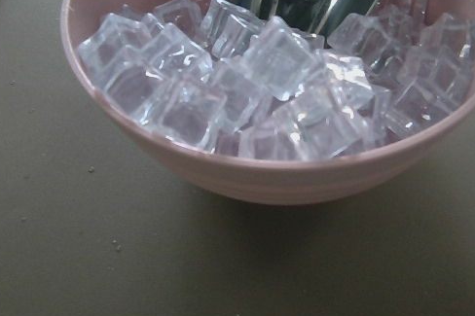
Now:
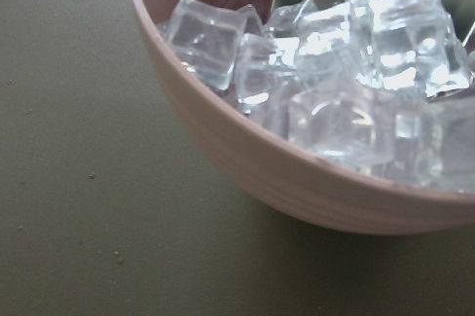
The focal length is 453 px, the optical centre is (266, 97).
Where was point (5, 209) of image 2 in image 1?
[9, 201]
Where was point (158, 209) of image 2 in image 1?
[153, 201]
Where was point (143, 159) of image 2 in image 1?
[140, 155]
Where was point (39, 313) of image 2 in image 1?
[42, 297]
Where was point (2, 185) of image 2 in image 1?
[6, 179]
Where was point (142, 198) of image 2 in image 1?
[139, 191]
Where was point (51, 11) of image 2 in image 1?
[52, 15]
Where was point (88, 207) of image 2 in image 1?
[87, 199]
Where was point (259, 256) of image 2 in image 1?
[248, 243]
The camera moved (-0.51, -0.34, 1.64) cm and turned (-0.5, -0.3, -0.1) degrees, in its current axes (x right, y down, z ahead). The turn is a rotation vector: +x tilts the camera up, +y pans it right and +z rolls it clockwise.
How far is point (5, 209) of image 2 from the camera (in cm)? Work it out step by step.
Match in image 1: (9, 201)
Lens distortion: small
Corrected for the turn = (9, 201) rotated by (0.5, 0.3, 0.1) degrees = (12, 196)
Disparity in y = 196 − 209 = -13 px
Pixels from centre = 196 − 97 = 99 px
Depth = (focal length × move down − pixels from centre × move ahead) / disparity = (453 × (-0.34) − 99 × 1.64) / (-13) = (-154.02 − 162.36) / (-13) = -316.38 / (-13) = 24.3 cm
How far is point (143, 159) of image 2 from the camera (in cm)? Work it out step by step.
Match in image 1: (140, 155)
Lens distortion: small
Corrected for the turn = (140, 155) rotated by (0.5, 0.3, 0.1) degrees = (143, 151)
Disparity in y = 151 − 159 = -8 px, too small to triangulate
Depth by eye ≈ 25.8 cm
